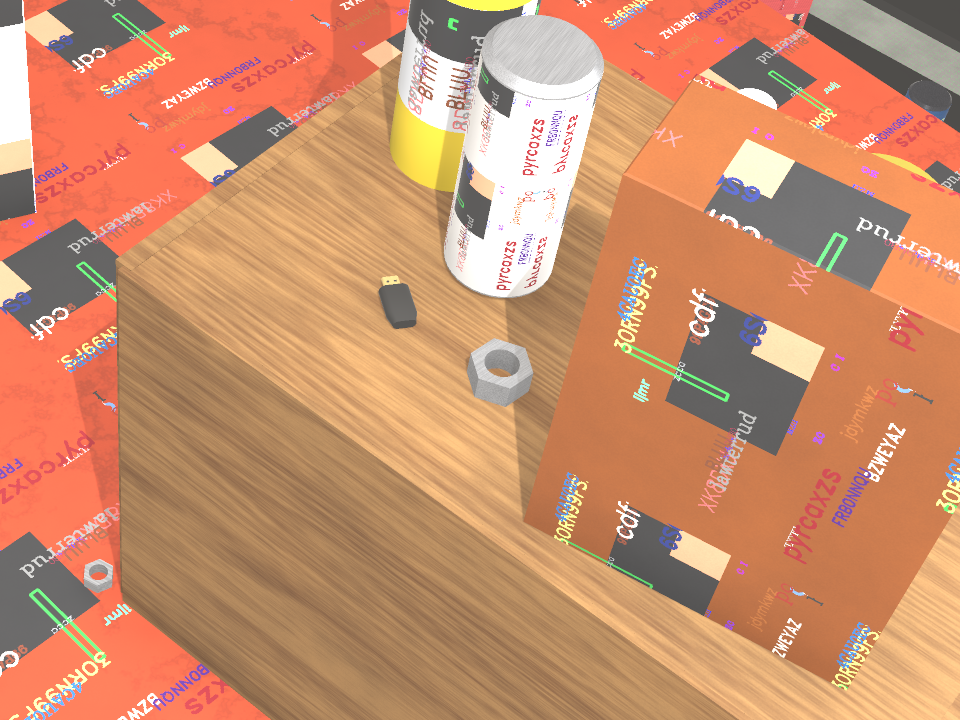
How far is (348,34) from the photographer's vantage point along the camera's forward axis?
139.4 centimetres

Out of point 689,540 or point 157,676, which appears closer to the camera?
point 689,540

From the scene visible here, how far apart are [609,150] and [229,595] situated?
0.31 metres

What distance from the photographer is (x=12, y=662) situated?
1.01 m

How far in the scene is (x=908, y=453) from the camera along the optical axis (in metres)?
0.63

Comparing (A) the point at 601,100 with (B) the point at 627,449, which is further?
(A) the point at 601,100

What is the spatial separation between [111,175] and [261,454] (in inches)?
18.84

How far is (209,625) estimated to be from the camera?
0.99 m

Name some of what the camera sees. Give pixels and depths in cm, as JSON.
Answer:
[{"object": "nut", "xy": [95, 568], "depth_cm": 105.2}, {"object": "box", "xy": [764, 381], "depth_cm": 64.4}]

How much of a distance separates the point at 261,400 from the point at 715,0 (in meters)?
0.80

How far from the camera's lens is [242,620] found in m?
0.96

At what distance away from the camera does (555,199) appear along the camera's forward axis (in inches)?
31.65

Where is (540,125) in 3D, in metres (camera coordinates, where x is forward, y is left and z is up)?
(0.762, -0.026, 0.099)

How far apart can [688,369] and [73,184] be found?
0.70 m

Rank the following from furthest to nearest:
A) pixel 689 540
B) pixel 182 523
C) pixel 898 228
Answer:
1. pixel 182 523
2. pixel 689 540
3. pixel 898 228

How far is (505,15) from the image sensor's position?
0.81m

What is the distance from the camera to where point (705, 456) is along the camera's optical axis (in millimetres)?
686

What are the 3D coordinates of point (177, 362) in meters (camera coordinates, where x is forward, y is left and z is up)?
(0.844, 0.142, -0.001)
